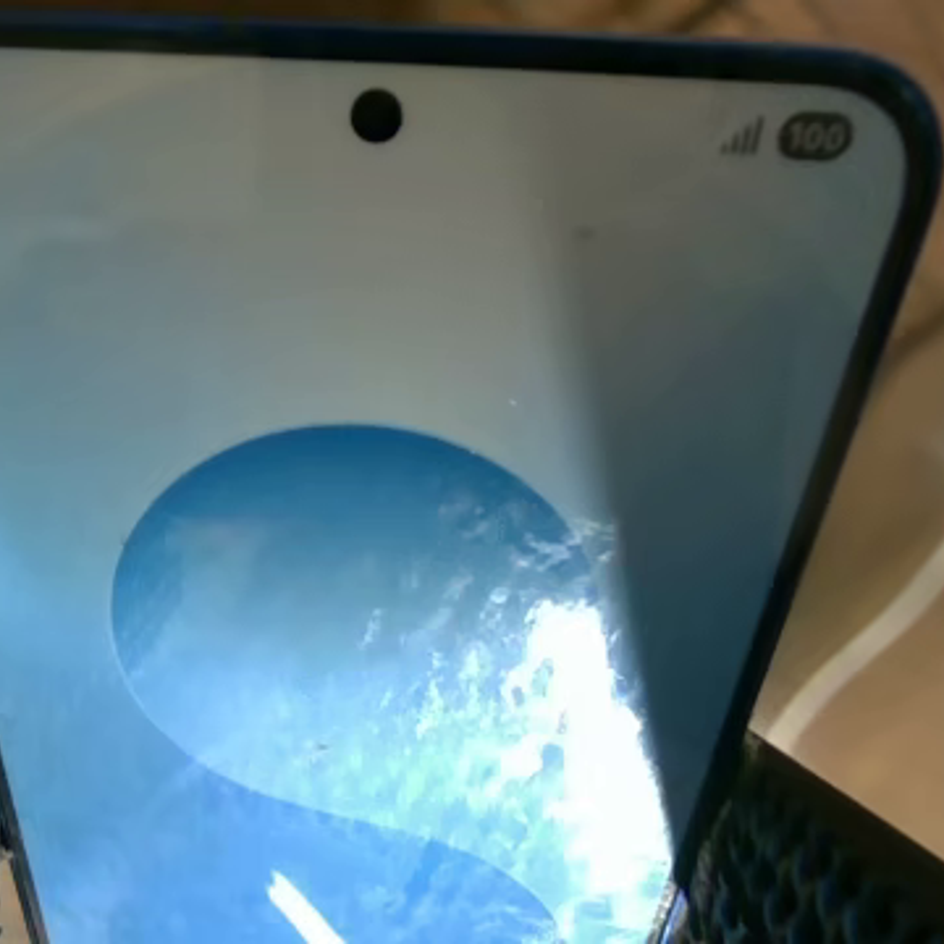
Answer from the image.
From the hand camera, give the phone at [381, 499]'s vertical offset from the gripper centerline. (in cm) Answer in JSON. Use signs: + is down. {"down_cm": -3.9}
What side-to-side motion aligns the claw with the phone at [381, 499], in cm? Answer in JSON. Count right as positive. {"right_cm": 0.3}
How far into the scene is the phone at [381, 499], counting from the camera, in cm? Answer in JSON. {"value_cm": 7.1}
